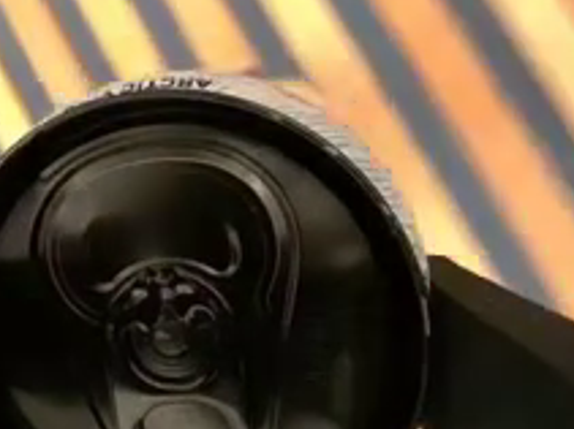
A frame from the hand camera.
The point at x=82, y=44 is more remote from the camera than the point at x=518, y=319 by 22 cm.
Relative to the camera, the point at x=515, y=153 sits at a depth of 26 cm.
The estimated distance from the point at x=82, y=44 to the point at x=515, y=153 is 15 cm.
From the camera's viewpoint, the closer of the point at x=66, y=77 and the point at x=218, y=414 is the point at x=218, y=414.
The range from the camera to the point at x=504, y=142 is 26 cm.
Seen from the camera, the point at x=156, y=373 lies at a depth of 10 cm.
